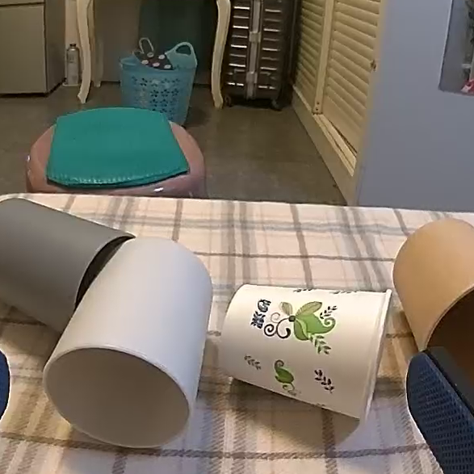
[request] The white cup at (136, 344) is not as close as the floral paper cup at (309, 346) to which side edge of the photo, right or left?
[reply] right
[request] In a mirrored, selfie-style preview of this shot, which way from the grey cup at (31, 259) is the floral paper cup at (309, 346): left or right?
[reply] left
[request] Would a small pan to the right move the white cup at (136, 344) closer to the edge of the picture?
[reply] yes
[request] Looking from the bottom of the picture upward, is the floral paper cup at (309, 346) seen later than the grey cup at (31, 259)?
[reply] no
